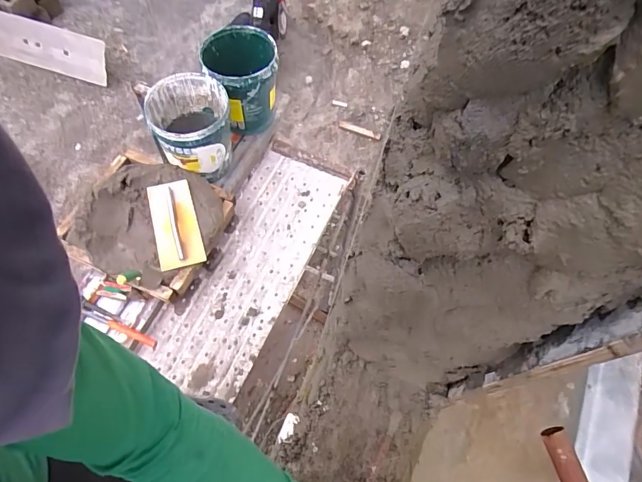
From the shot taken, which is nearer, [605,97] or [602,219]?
[605,97]

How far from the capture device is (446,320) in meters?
0.441

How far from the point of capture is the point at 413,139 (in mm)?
304

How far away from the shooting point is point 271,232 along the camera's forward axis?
1740mm

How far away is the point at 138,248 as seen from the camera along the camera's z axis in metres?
1.494

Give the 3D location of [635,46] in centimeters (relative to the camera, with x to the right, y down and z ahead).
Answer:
(12.5, -7.7, 18.0)

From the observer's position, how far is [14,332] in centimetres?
17.5

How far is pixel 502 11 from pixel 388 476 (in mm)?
578

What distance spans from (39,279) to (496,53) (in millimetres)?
215

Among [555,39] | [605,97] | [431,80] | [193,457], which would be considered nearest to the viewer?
[555,39]

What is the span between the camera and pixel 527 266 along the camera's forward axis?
12.90 inches

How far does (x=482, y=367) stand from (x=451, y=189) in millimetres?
337

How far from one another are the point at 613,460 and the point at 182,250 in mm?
1446

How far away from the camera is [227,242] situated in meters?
1.681

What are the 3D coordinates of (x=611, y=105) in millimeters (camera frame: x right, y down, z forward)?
(130, -61, 200)

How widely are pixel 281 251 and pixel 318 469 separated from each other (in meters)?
1.167

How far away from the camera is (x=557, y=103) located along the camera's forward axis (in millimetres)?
214

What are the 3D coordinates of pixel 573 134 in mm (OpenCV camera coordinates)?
(128, -53, 224)

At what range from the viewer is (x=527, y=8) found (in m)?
0.176

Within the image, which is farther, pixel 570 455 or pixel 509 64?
pixel 570 455

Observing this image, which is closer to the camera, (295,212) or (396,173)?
(396,173)

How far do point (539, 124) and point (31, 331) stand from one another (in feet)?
0.860

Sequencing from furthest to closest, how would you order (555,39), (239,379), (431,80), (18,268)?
(239,379), (431,80), (555,39), (18,268)
